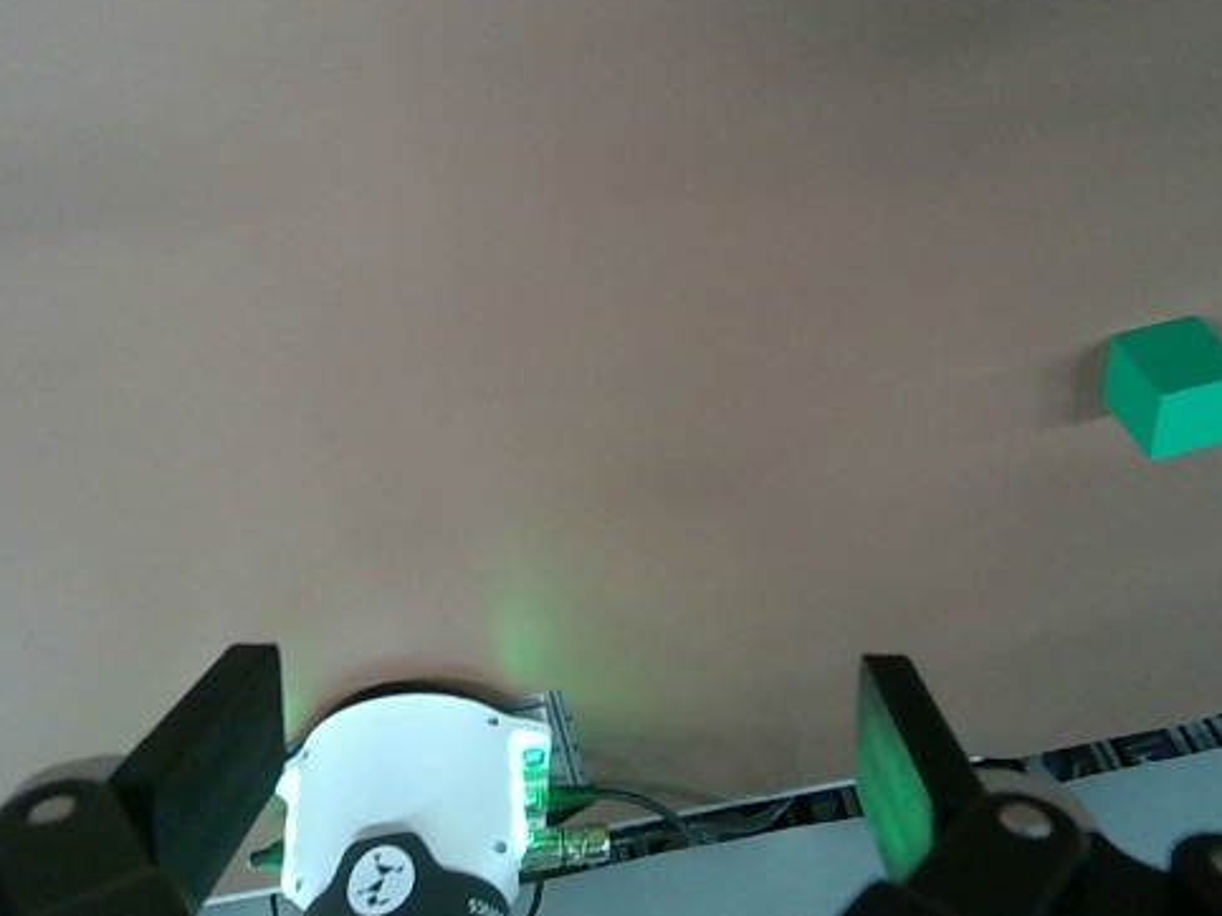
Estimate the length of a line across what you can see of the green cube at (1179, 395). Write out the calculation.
True size ~ 6.7 cm
Edge pixels: (1163, 325), (1192, 448)
Apparent size = sqrt((1192 - 1163)**2 + (448 - 325)**2) = 126 px
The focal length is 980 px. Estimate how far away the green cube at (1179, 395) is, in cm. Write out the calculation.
Depth = focal length * true size / apparent size = 980 * 6.7 / 126 = 52.1 cm
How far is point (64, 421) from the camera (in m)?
0.466
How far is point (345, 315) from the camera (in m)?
0.452
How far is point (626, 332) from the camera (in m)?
0.481
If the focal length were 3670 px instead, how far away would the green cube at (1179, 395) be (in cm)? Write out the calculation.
Depth = focal length * true size / apparent size = 3670 * 6.7 / 126 = 195.2 cm
